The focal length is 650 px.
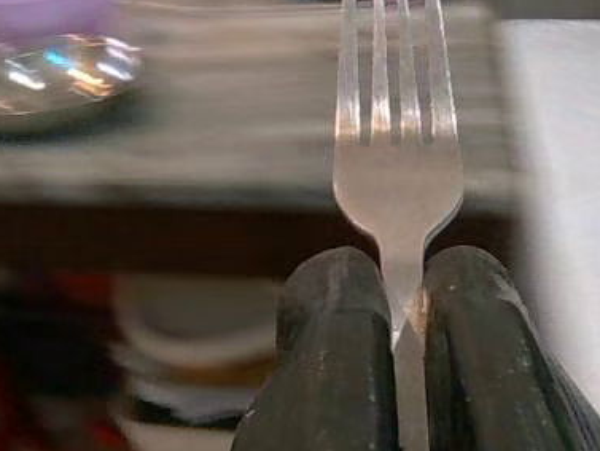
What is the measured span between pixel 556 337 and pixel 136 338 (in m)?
0.768

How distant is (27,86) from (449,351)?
0.486m

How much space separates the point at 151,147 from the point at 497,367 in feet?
1.193

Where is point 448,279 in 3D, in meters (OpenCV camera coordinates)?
(0.020, 0.007, 0.086)

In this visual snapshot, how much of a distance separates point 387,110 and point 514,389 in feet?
0.262

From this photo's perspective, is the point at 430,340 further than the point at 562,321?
No

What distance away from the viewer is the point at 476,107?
42.8cm

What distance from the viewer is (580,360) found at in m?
0.219

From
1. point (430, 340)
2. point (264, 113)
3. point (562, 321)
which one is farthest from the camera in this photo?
point (264, 113)

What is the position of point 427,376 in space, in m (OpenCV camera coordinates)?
(0.016, 0.019, 0.078)

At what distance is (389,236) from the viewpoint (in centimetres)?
10.8

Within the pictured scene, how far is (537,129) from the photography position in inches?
15.57

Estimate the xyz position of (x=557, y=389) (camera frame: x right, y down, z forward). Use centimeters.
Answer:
(2.6, 1.7, 6.3)

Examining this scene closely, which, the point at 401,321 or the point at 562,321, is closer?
the point at 401,321

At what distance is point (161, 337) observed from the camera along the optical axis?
0.908m

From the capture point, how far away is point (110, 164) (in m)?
0.390

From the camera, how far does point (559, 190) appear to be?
0.327 meters

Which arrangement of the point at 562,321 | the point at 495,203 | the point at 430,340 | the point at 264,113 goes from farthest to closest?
the point at 264,113 > the point at 495,203 > the point at 562,321 > the point at 430,340

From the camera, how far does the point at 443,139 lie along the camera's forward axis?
12.3cm

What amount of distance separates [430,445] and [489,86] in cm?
42.9

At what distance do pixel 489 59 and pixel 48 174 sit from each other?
34.3cm

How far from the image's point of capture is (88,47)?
0.502 m

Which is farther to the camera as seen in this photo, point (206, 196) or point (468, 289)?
point (206, 196)
